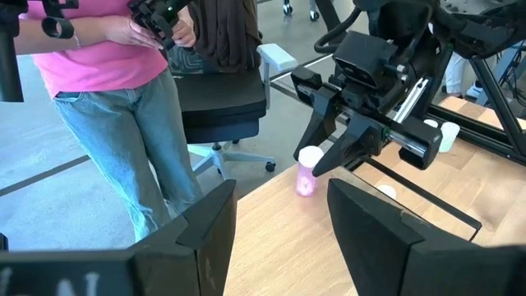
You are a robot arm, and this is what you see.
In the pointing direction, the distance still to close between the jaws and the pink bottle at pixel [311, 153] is 17.2 centimeters.
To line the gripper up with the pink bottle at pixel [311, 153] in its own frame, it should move 4.4 centimeters to the right and 5.3 centimeters down.
